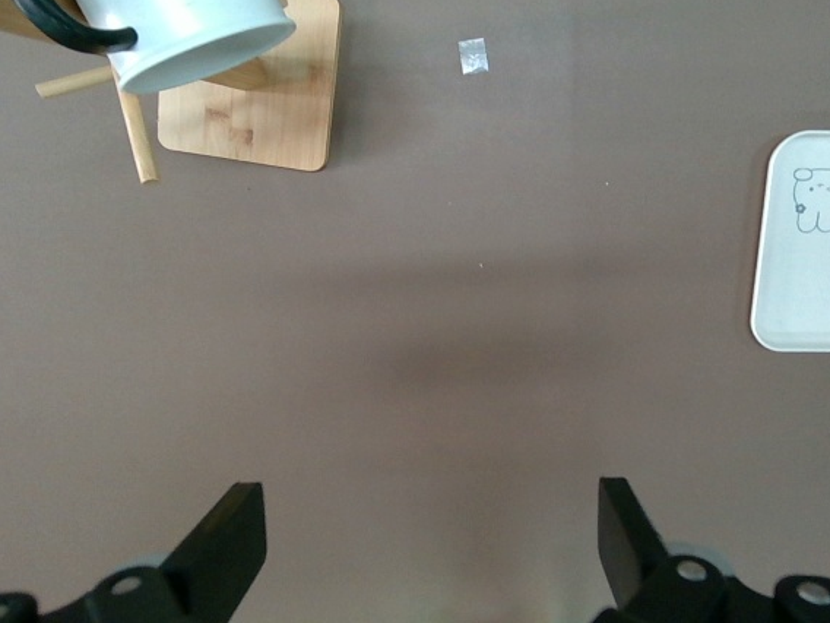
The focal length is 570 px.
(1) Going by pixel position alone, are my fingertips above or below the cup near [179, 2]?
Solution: below
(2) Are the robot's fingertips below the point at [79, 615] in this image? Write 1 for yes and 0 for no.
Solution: 0
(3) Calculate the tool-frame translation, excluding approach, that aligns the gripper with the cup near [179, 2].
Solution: left by 12.1 centimeters; up by 17.8 centimeters
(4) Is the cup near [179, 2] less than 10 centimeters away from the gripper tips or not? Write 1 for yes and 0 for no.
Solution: 0
